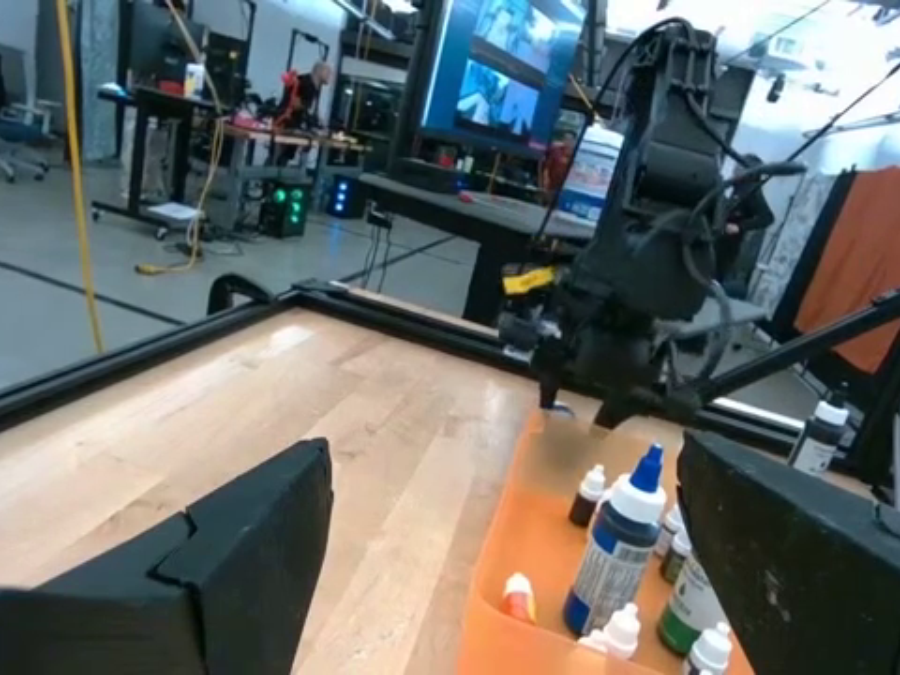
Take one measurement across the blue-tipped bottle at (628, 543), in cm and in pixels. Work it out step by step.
Real span ~ 3.2 cm
Edge pixels: (593, 530), (651, 552)
Apparent span = sqrt((651 - 593)**2 + (552 - 530)**2) = 62 px
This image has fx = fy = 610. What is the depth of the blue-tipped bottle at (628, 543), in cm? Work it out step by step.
Depth = focal length * real span / apparent span = 610 * 3.2 / 62 = 31.5 cm
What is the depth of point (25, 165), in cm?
441.4
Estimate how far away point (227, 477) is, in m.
0.410
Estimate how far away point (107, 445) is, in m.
0.410
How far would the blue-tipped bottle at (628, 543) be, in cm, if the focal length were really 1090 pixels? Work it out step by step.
Depth = focal length * real span / apparent span = 1090 * 3.2 / 62 = 56.3 cm
